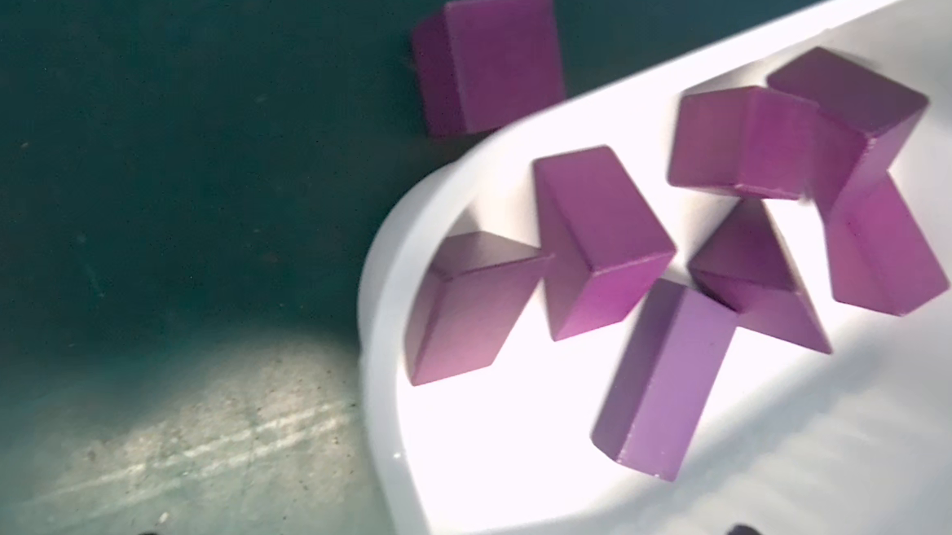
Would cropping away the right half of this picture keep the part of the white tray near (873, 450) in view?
no
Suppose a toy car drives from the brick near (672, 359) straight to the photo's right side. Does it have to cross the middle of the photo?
no
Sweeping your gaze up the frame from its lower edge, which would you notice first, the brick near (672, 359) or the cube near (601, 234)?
the brick
